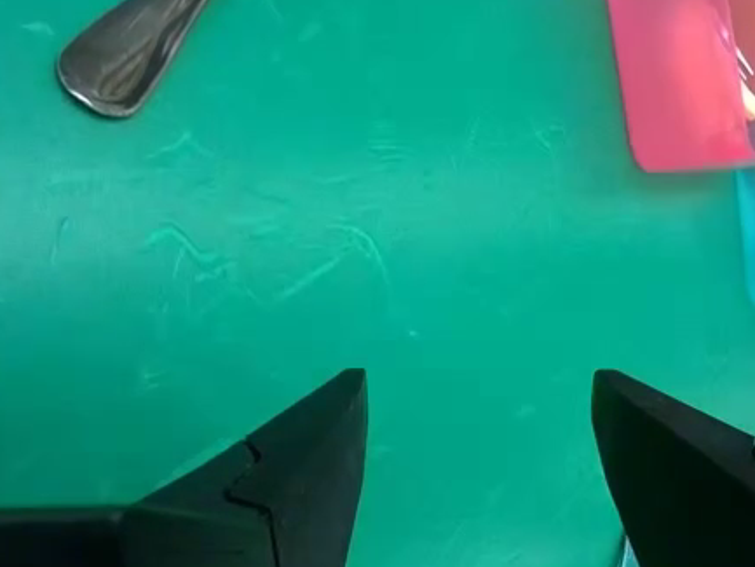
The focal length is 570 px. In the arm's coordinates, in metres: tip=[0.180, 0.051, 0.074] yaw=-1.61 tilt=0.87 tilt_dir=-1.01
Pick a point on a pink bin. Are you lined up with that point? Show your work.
Pink bin: at (686, 20)
Going straight down, the gripper lands at: (266, 381)
Gap right in the image ≈ 0.221 m
Gap up in the image ≈ 0.189 m
Image right, in the arm's axes = (cos(yaw), sin(yaw)) = (cos(-1.61), sin(-1.61)) = (-0.039, -0.999)
Image up, in the arm's axes = (-sin(yaw), cos(yaw)) = (0.999, -0.039)
Move = gap right × image right + gap up × image up = 0.221 × (-0.039, -0.999) + 0.189 × (0.999, -0.039) = (0.180, -0.228) m
Goal = tip + move = (0.180, 0.051) + (0.180, -0.228) = (0.360, -0.177) m
Distance to move = √(0.180² + (-0.228)²) = 0.290 m
Lined up (within 0.02 m)? 0.290 ≥ 0.02, so no
